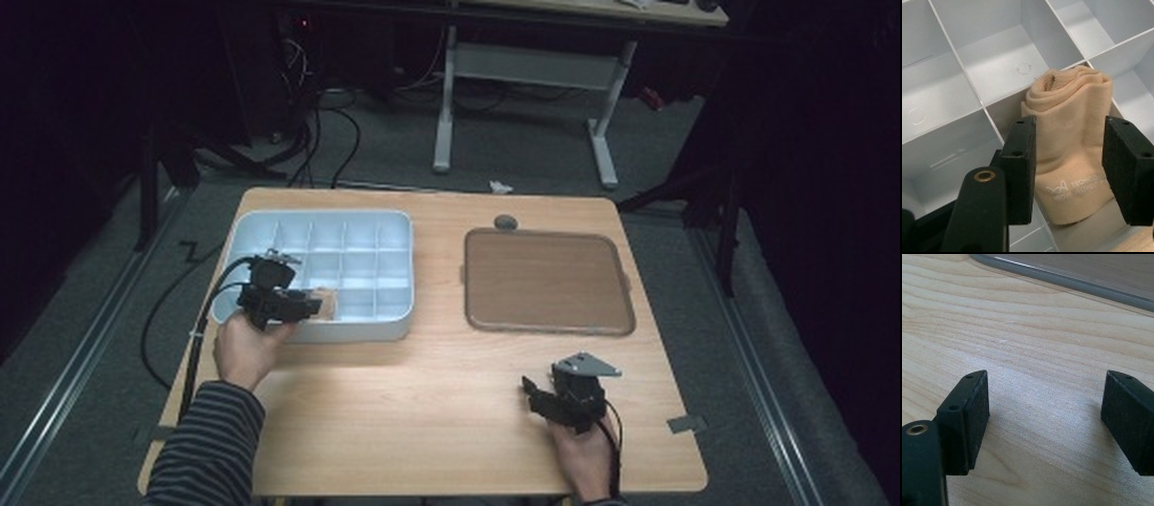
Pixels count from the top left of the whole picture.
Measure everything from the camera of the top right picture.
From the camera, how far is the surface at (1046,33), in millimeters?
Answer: 166 mm
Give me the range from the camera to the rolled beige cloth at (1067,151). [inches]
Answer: 5.4 in
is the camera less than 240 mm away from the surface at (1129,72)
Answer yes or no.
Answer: Yes
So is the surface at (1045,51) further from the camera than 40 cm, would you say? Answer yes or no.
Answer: No
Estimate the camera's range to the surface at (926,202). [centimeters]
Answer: 16.3 cm
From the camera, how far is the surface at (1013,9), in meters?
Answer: 0.187 m
